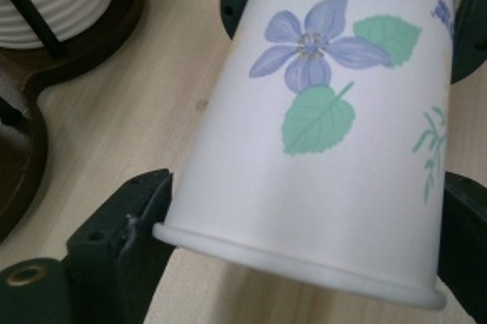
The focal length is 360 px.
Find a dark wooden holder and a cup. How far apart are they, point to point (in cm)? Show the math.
Dark wooden holder: at (17, 72), depth ≈ 16.7 cm
Cup: at (308, 197), depth ≈ 5.4 cm
Offset in the image plane ≈ 13.0 cm
Depth offset = 16.7 - 5.4 = 11.3 cm
Total distance = sqrt(offset in the image plane^2 + depth offset^2) = sqrt(13.0^2 + 11.3^2) = 17.2 cm
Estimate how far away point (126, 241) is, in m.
0.067
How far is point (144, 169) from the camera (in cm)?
15.8
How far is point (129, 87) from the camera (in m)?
0.176
